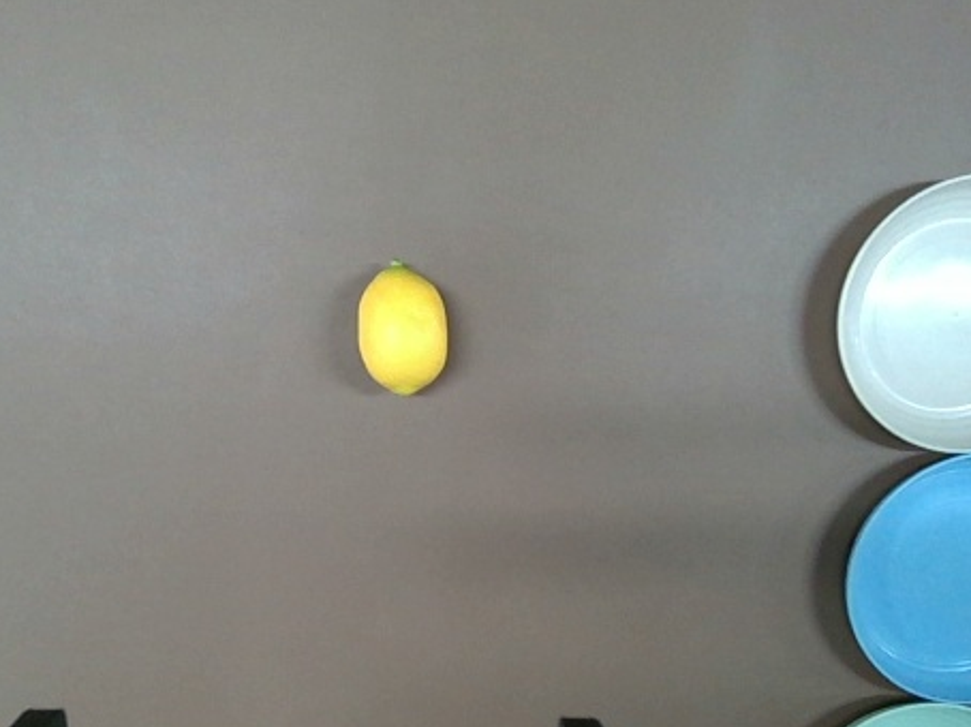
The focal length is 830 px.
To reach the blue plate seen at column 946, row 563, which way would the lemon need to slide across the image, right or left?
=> right
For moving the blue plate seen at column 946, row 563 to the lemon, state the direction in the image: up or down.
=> up
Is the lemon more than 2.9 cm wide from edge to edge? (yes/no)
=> yes
